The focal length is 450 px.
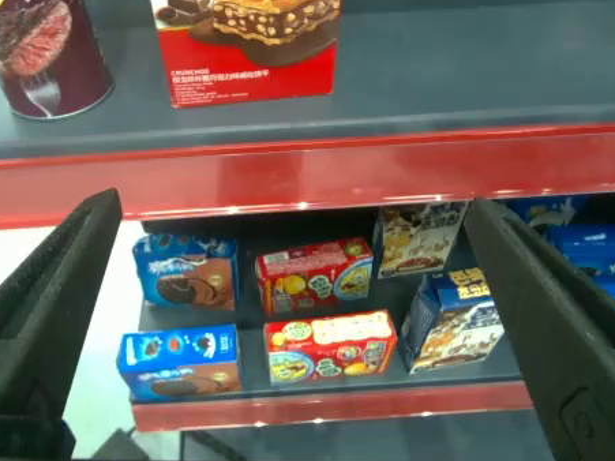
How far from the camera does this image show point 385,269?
24.59 inches

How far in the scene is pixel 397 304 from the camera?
1.998 ft

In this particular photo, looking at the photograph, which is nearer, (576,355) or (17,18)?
(576,355)

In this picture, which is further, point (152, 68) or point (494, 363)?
point (494, 363)

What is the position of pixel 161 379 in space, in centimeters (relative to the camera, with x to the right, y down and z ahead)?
(-16.2, 16.6, 47.5)

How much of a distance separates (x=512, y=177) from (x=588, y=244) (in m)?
0.36

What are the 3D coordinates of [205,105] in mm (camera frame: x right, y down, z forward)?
(-58, -69, 245)

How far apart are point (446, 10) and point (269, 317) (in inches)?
15.99

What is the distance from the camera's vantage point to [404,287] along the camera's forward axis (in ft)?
2.06

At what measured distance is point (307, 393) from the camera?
20.66 inches

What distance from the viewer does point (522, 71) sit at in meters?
0.28

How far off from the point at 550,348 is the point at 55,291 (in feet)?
0.33

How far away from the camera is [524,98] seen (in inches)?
10.05

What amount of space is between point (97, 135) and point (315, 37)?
0.12 meters

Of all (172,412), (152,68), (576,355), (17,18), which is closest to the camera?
(576,355)

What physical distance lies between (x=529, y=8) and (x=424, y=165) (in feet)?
0.62

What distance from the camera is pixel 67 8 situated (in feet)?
0.68

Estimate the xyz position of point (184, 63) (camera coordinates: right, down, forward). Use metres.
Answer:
(-0.064, -0.087, 0.226)

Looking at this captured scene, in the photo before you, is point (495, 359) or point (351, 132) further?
point (495, 359)

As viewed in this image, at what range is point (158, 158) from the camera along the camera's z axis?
22.6 cm

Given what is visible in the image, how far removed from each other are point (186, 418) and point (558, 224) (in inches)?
20.24

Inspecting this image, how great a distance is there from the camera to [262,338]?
557 mm

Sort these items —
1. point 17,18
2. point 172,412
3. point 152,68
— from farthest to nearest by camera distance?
point 172,412 > point 152,68 > point 17,18
